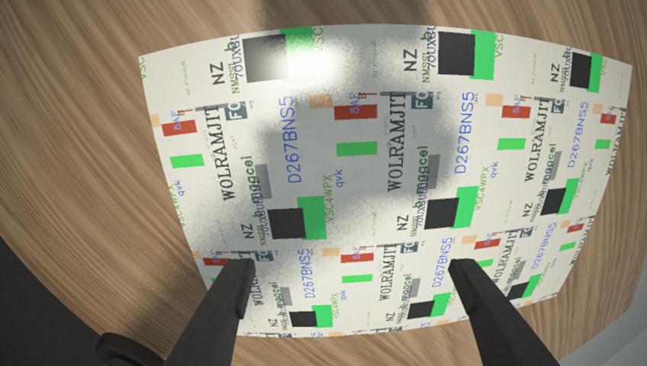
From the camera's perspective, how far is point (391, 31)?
0.114m

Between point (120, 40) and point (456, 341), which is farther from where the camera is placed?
point (456, 341)

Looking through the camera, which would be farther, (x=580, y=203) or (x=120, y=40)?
(x=580, y=203)

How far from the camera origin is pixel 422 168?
0.474 ft

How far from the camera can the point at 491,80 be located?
12.3cm

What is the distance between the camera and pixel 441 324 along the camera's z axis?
208mm

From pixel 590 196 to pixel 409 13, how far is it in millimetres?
184

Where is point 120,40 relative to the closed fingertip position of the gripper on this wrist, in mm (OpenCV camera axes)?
(-110, -96, 23)

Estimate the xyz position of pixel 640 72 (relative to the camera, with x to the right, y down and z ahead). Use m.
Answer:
(0.221, -0.077, 0.110)

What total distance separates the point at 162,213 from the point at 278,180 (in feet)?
0.248

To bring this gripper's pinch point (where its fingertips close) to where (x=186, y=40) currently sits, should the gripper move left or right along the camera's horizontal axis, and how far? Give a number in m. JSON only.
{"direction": "left", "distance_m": 0.072}

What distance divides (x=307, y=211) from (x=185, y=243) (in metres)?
0.081

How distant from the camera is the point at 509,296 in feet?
0.647

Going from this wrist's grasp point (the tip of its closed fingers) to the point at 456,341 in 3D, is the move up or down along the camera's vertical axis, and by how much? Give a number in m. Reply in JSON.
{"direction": "down", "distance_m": 0.119}

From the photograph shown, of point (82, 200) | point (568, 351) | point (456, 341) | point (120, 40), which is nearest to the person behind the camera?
point (120, 40)

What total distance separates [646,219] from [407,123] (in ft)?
0.985

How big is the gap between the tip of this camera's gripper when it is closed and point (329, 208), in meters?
0.068

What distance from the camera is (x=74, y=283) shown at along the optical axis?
19.5cm

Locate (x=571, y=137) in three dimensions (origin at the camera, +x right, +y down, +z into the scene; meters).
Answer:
(0.151, -0.028, 0.135)

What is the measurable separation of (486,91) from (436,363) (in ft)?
0.838

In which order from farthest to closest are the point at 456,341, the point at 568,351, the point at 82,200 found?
the point at 568,351, the point at 456,341, the point at 82,200

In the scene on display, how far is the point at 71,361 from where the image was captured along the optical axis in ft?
0.878

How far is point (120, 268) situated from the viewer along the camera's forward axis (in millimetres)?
180

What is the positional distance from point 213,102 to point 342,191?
77 mm

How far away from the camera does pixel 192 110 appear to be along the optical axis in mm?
130

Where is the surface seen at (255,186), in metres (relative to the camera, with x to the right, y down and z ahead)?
(-0.034, 0.002, 0.149)
